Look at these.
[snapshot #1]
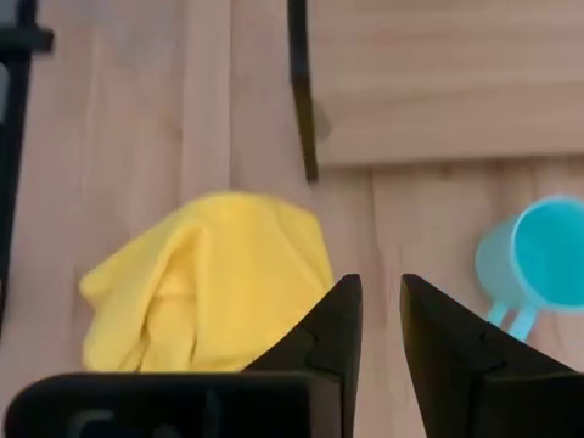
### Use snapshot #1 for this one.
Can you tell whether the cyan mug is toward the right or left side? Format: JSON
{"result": "right"}

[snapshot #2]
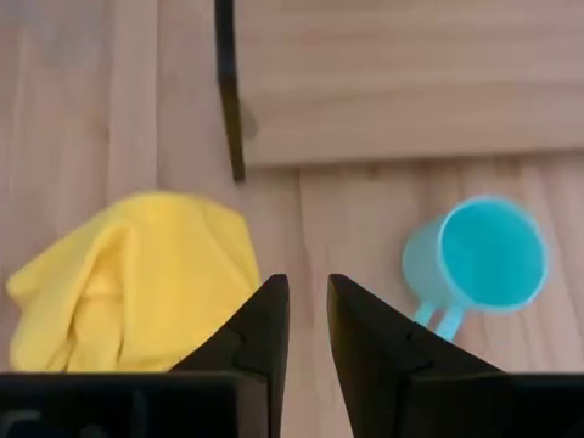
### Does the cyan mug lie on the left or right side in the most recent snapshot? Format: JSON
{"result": "right"}

